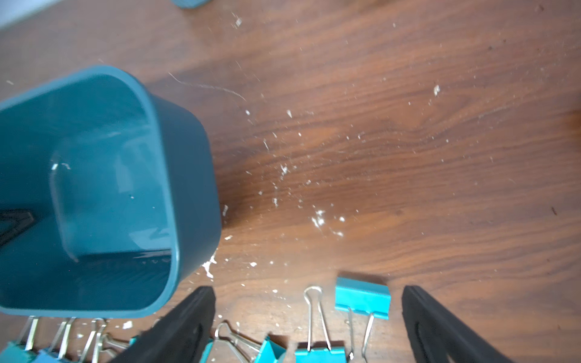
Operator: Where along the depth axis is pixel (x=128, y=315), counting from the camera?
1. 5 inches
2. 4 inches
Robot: 1.
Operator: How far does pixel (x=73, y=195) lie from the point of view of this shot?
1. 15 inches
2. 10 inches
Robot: 2.
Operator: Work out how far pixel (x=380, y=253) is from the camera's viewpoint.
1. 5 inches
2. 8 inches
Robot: 2.
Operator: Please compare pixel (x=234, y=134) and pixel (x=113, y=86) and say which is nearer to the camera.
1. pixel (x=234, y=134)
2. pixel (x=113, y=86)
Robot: 2.
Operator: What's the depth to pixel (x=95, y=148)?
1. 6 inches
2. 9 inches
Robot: 2.
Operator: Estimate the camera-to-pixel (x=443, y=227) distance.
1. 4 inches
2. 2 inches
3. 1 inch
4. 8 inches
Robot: 4.
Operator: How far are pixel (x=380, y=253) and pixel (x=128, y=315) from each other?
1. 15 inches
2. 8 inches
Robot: 2.
